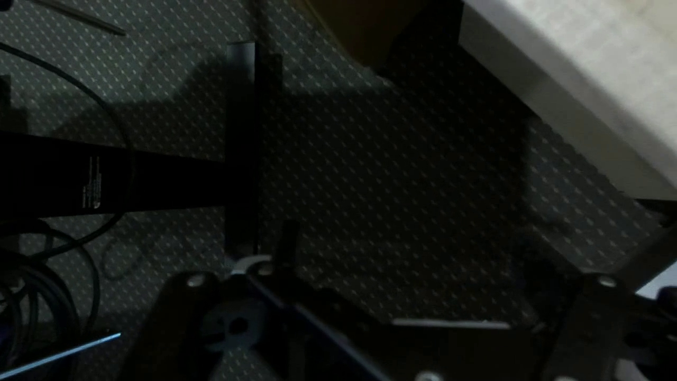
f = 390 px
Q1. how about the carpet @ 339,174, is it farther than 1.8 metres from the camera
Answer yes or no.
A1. No

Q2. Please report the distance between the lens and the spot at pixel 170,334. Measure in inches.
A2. 3.4 inches

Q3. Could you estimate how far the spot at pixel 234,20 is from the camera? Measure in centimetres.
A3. 89.3 centimetres

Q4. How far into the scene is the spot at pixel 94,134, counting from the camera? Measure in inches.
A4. 39.5 inches

